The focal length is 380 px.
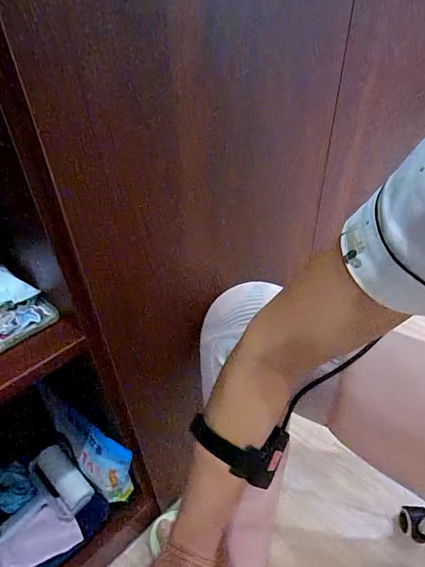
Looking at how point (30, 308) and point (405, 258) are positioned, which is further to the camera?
point (30, 308)

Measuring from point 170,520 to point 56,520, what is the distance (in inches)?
7.75

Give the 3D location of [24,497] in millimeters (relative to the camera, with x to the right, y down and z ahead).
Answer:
(-297, 340, 542)

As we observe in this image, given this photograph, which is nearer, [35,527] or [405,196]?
[405,196]

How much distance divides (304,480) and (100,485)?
0.40 m

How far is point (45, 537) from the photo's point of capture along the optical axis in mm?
519

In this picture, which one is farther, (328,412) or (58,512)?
(58,512)

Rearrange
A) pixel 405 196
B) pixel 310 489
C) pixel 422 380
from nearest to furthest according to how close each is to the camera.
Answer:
pixel 405 196 → pixel 422 380 → pixel 310 489

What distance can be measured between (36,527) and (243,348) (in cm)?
47.2

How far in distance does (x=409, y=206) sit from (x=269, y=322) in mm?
159

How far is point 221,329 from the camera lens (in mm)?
438

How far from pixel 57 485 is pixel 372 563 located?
55.4cm

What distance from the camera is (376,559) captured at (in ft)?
1.92

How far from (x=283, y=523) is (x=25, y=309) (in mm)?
579

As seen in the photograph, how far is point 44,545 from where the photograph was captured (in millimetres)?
509

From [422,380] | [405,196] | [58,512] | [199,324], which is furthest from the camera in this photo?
[58,512]

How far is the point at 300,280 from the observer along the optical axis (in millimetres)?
348

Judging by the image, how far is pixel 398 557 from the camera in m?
0.59

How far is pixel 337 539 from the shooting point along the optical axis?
611 mm

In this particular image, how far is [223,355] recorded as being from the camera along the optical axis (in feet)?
1.38

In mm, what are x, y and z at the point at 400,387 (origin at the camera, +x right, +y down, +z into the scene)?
(199, 114, 386)

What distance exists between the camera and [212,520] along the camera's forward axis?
361 millimetres

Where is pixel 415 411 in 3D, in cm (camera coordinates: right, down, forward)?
(21.2, 13.7, 37.6)
